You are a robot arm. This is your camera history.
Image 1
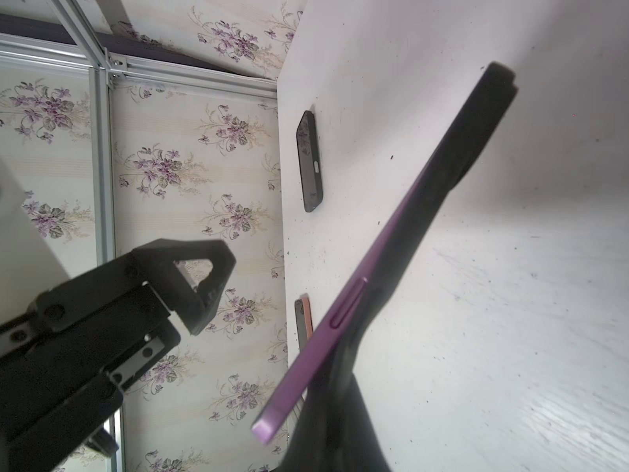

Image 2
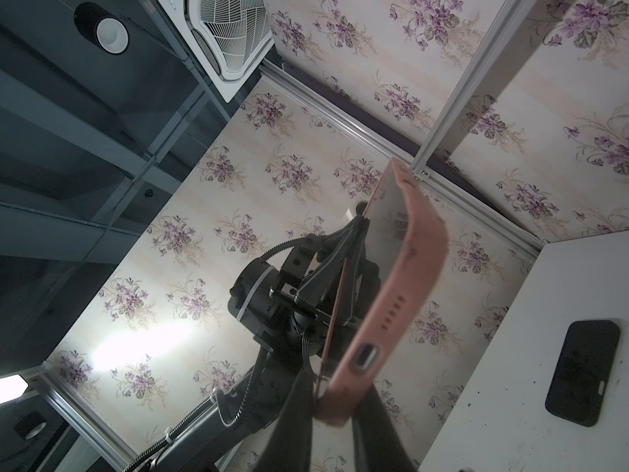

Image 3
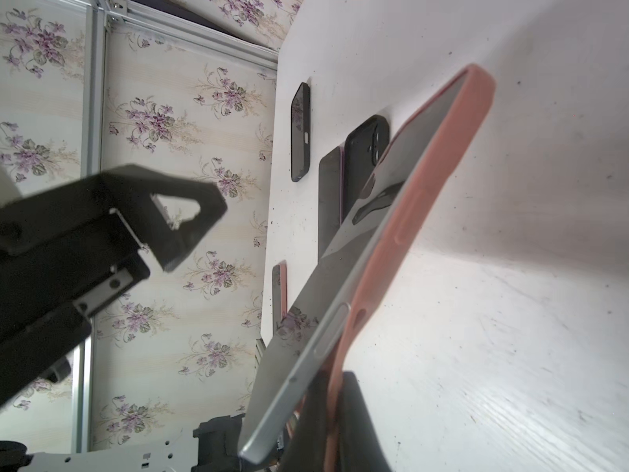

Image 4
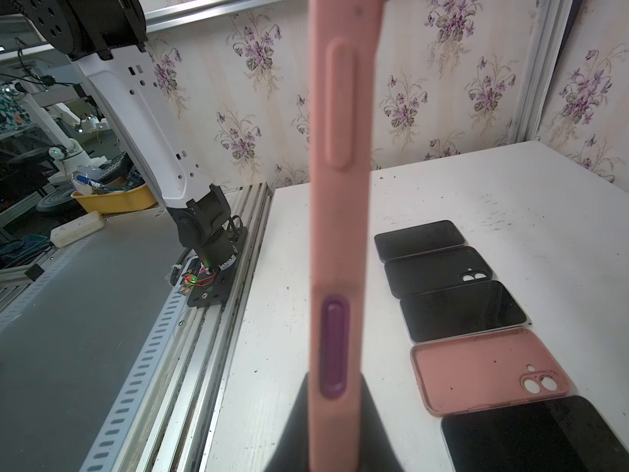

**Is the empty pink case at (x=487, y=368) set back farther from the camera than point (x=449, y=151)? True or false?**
false

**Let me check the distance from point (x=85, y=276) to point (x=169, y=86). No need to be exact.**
45 cm

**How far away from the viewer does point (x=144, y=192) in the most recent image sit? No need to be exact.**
78 cm

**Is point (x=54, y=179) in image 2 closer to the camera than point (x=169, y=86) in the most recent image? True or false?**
false

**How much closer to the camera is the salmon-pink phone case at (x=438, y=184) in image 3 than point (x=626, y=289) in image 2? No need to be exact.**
31 cm

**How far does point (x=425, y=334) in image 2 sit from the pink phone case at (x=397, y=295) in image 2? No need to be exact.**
74 cm

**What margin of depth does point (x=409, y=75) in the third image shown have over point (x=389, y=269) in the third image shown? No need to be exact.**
14 cm

